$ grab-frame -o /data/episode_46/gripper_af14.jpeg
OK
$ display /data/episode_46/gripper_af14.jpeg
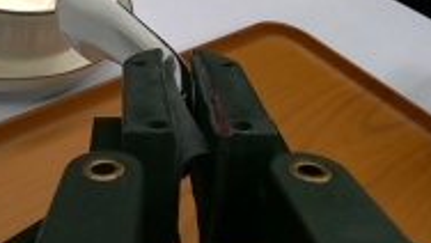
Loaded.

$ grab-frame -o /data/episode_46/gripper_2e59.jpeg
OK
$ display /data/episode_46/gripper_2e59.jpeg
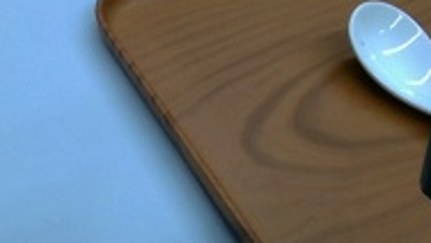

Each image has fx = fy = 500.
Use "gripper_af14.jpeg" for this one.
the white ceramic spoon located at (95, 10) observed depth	15.0 centimetres
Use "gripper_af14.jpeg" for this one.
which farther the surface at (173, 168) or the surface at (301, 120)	the surface at (301, 120)
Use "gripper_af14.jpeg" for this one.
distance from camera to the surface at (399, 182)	34.1 centimetres
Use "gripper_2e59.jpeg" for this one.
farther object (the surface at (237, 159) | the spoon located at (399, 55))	the spoon located at (399, 55)
